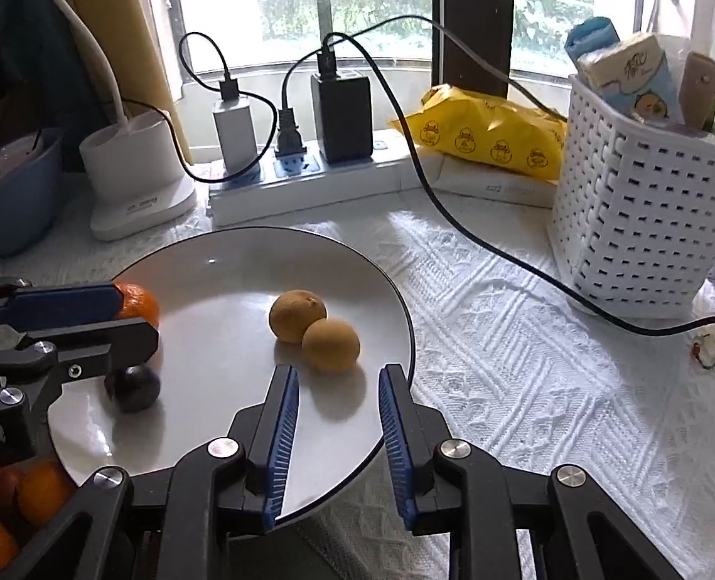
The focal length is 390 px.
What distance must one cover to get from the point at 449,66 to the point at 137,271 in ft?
1.01

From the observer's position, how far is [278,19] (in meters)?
1.39

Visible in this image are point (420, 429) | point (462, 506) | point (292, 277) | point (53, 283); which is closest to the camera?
point (462, 506)

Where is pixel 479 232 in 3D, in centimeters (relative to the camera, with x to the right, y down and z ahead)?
(8.4, -3.9, 25.4)

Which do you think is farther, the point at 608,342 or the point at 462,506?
the point at 608,342

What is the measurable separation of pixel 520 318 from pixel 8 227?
40.3 centimetres

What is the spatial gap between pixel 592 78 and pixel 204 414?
9.52 inches

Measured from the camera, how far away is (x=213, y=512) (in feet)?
0.20

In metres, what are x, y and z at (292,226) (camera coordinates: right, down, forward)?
(-0.046, -0.046, 0.272)

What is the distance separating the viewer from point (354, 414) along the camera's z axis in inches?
6.01

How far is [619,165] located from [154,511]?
206 millimetres

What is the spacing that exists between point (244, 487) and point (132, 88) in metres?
0.36

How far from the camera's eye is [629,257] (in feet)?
0.54

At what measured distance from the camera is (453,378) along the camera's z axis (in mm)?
176

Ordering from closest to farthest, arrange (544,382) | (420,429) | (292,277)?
(420,429)
(544,382)
(292,277)

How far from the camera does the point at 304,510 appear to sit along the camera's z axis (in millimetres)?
105

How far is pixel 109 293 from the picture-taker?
146 mm

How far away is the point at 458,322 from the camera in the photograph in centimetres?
20.1

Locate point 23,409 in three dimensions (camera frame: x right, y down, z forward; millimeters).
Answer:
(-81, 31, 65)

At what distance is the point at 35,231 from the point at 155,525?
0.34 m

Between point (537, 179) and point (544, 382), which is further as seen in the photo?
point (537, 179)

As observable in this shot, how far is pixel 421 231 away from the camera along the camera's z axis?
10.12 inches

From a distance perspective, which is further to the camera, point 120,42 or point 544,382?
point 120,42
